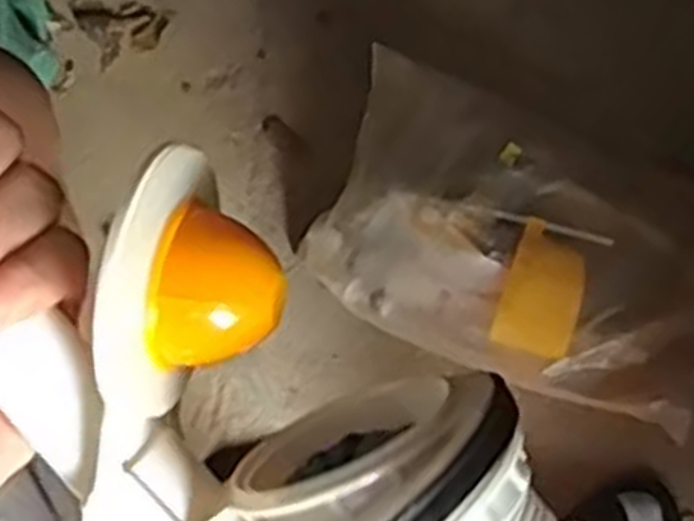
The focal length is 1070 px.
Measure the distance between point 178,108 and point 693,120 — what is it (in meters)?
0.498

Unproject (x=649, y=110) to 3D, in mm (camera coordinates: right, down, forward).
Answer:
(296, -147, 1029)

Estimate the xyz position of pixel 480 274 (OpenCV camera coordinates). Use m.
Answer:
(0.117, 0.012, 0.931)

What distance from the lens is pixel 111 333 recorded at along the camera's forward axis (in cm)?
26.0

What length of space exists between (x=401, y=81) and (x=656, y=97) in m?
0.267

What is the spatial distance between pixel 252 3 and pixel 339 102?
130 mm

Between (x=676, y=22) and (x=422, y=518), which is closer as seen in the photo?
(x=422, y=518)

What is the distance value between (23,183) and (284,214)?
733mm

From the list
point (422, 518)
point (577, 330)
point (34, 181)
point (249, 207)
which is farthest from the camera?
point (249, 207)

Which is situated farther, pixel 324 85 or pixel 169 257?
pixel 324 85

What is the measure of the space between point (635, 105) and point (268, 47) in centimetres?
36.4

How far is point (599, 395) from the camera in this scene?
0.913m

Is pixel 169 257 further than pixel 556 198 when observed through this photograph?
No

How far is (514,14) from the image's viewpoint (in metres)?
1.048

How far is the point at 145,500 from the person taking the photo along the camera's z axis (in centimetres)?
27.8

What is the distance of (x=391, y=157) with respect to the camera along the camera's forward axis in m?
0.947

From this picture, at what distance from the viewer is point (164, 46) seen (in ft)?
3.410

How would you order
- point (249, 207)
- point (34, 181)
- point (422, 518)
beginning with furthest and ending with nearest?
point (249, 207)
point (34, 181)
point (422, 518)

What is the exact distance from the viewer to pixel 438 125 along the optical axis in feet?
3.053

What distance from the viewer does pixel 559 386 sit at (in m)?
0.916

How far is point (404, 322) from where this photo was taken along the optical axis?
96.5 centimetres

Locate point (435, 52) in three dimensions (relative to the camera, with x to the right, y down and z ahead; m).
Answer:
(0.087, -0.206, 1.052)

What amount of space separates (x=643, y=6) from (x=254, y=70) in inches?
15.13
